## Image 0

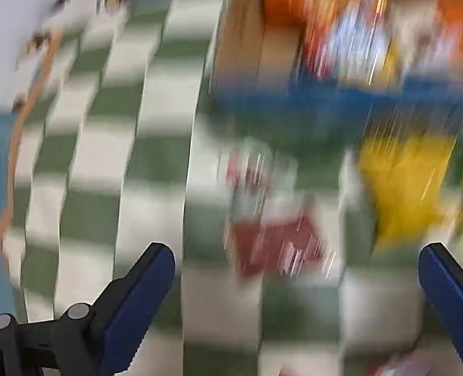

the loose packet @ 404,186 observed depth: 0.237 m.
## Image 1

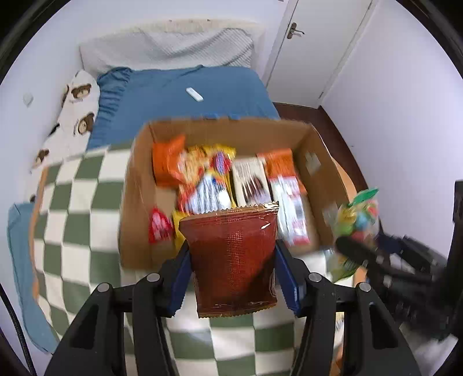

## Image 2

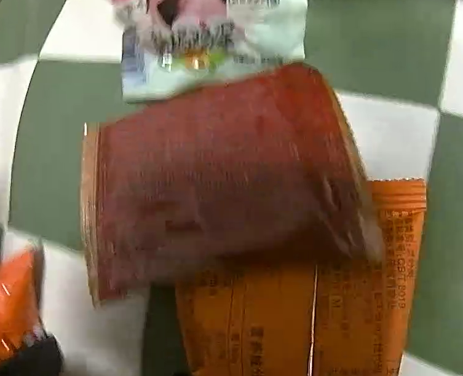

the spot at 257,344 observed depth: 0.086 m.
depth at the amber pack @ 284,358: 0.083 m.
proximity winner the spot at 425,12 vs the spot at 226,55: The spot at 425,12.
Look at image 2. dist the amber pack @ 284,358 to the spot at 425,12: 0.109 m.
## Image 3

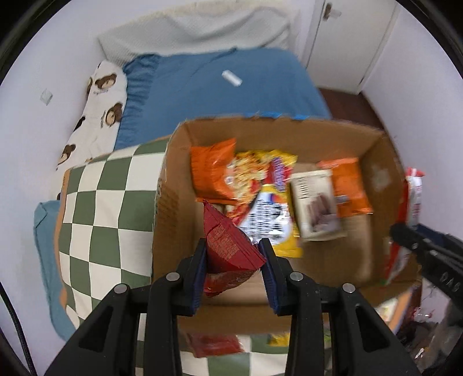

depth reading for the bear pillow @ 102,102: 0.748 m.
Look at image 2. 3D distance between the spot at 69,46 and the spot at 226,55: 0.076 m.
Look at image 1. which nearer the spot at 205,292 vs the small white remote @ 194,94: The spot at 205,292.
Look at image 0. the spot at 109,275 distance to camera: 0.313 m.
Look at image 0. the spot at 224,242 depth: 0.302 m.
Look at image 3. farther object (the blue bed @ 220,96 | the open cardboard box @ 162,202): The blue bed.
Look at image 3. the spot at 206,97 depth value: 0.849 m.
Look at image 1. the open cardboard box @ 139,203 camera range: 0.252 m.
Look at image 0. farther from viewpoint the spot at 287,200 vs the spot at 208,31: The spot at 208,31.
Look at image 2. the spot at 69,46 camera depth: 0.147 m.
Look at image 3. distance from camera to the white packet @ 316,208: 0.247 m.
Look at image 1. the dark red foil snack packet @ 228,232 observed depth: 0.120 m.
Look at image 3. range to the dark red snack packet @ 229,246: 0.099 m.
